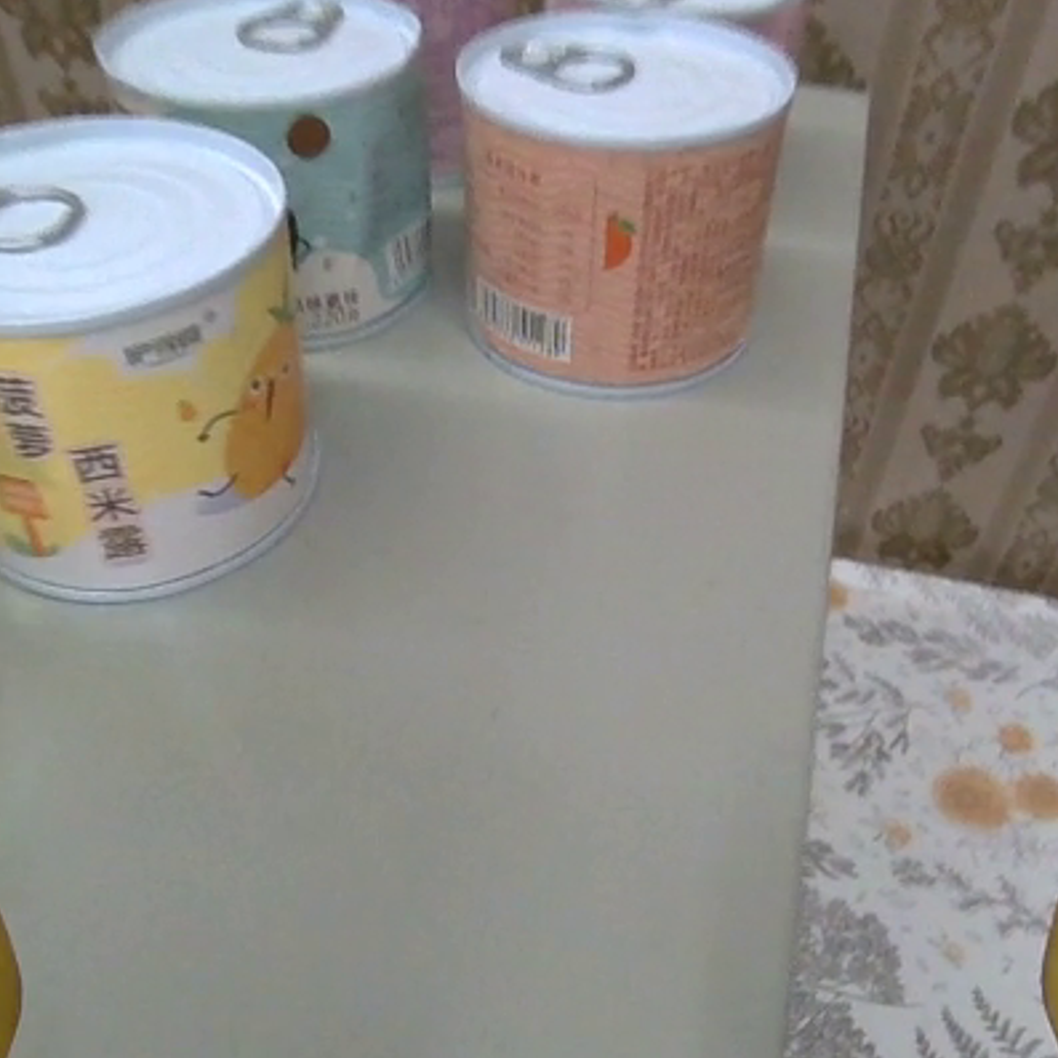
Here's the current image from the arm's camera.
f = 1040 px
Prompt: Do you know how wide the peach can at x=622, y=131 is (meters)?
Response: 0.068 m.

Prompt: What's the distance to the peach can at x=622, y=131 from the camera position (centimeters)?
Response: 20.8 cm.

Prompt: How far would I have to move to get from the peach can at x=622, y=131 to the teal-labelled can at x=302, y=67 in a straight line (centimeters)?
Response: 7.7 cm.

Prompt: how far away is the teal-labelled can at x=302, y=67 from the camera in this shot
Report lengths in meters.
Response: 0.231 m.

